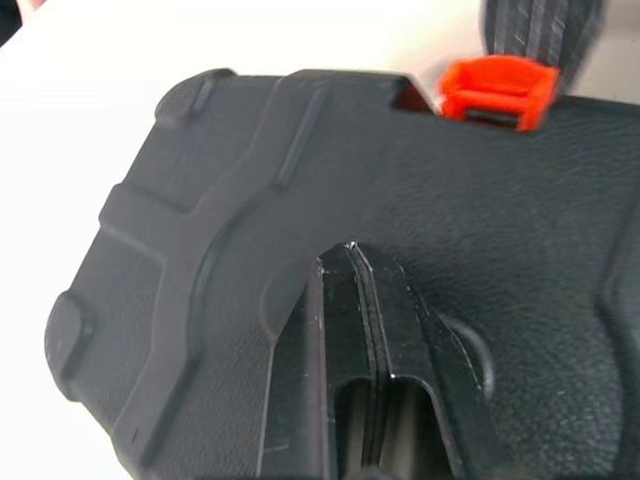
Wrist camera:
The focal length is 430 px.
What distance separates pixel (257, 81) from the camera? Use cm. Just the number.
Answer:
14.5
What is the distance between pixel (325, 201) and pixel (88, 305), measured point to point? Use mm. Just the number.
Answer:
102
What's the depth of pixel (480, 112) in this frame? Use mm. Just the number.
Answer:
103
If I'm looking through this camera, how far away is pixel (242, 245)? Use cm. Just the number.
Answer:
12.0
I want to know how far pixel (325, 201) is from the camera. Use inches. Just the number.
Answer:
4.5
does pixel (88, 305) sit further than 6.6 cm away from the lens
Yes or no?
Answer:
yes
